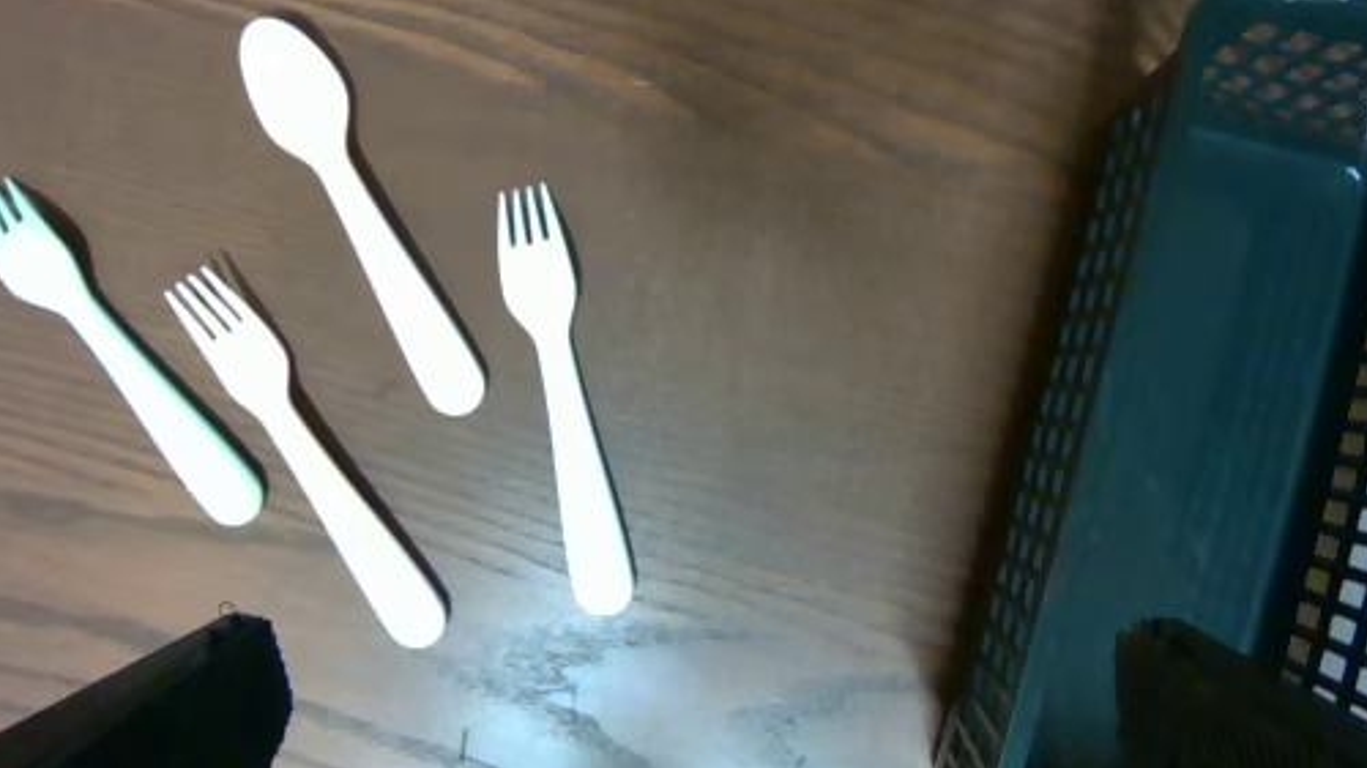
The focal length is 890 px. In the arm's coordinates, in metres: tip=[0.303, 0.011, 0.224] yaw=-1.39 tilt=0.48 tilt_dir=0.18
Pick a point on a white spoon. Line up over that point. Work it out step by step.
White spoon: pixel (299, 91)
Where the gripper would land: (680, 457)
Error right in the picture ~ -0.141 m
Error up in the picture ~ 0.133 m
Picture right, in the arm's axes = (cos(yaw), sin(yaw)) = (cos(-1.39), sin(-1.39)) = (0.180, -0.984)
Picture up, in the arm's axes = (-sin(yaw), cos(yaw)) = (0.984, 0.180)
Move = error right * picture right + error up * picture up = -0.141 * (0.180, -0.984) + 0.133 * (0.984, 0.180) = (0.105, 0.163) m
New position = tip + move = (0.303, 0.011) + (0.105, 0.163) = (0.408, 0.174) m
Length of the move = sqrt(0.105**2 + 0.163**2) = 0.194 m
Lined up to begin with (within 0.02 m)? 0.194 >= 0.02, so no
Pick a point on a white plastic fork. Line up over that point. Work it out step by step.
White plastic fork: pixel (542, 291)
Where the gripper would land: (680, 457)
Error right in the picture ~ -0.051 m
Error up in the picture ~ 0.060 m
Picture right, in the arm's axes = (cos(yaw), sin(yaw)) = (cos(-1.39), sin(-1.39)) = (0.180, -0.984)
Picture up, in the arm's axes = (-sin(yaw), cos(yaw)) = (0.984, 0.180)
Move = error right * picture right + error up * picture up = -0.051 * (0.180, -0.984) + 0.060 * (0.984, 0.180) = (0.050, 0.061) m
New position = tip + move = (0.303, 0.011) + (0.050, 0.061) = (0.353, 0.072) m
Length of the move = sqrt(0.050**2 + 0.061**2) = 0.079 m
Lined up to begin with (within 0.02 m)? 0.079 >= 0.02, so no
